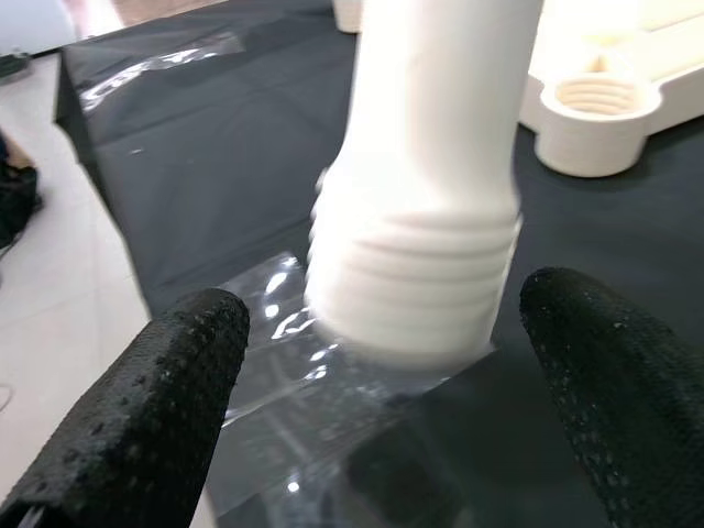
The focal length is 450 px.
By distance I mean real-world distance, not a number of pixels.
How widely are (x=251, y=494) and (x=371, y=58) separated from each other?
0.446ft

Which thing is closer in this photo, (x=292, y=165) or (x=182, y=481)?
(x=182, y=481)

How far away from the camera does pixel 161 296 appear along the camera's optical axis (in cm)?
21.8

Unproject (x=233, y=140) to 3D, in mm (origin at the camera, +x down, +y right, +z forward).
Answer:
(-91, -88, 321)

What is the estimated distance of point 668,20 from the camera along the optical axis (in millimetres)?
334

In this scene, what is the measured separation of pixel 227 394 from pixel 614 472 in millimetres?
68

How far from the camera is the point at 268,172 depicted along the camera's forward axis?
11.12 inches

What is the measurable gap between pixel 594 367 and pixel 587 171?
192 mm

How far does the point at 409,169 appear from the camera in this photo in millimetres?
96

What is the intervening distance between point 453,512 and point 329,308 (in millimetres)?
75

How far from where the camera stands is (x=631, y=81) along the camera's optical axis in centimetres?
23.5

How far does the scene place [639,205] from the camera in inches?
8.50

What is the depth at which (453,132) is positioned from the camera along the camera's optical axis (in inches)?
3.73

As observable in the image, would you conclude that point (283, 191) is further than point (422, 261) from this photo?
Yes

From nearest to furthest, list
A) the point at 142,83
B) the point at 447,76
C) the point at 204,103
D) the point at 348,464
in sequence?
the point at 447,76 → the point at 348,464 → the point at 204,103 → the point at 142,83

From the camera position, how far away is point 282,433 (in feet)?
0.52

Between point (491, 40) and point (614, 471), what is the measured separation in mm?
81

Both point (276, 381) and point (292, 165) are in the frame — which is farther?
point (292, 165)

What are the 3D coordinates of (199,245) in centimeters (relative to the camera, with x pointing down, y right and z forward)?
(-1.1, -8.4, 24.0)

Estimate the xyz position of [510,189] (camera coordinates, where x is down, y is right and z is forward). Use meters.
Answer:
(-0.018, 0.037, 0.105)

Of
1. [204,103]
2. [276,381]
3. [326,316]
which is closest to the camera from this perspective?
[326,316]

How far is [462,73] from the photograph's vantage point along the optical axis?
90 millimetres
